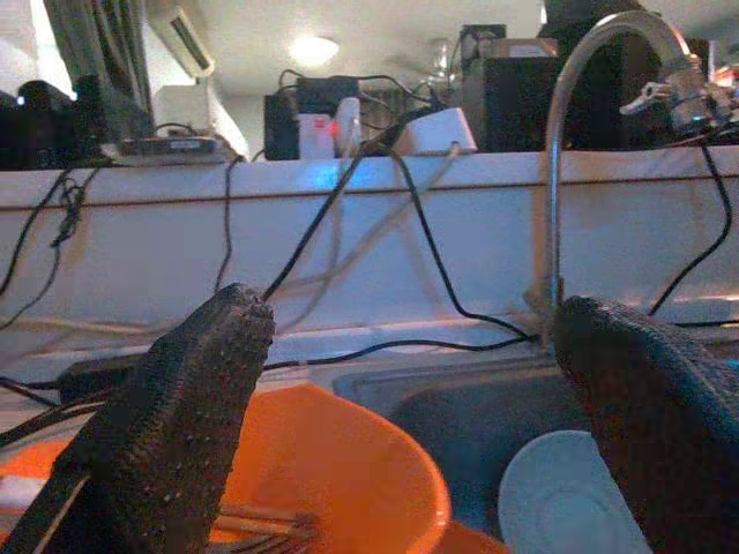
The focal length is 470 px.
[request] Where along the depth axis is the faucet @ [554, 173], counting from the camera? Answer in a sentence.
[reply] I'd say 51.6 cm.
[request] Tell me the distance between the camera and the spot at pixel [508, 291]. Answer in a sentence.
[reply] Its depth is about 58.9 cm.
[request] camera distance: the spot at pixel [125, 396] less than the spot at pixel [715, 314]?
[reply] yes
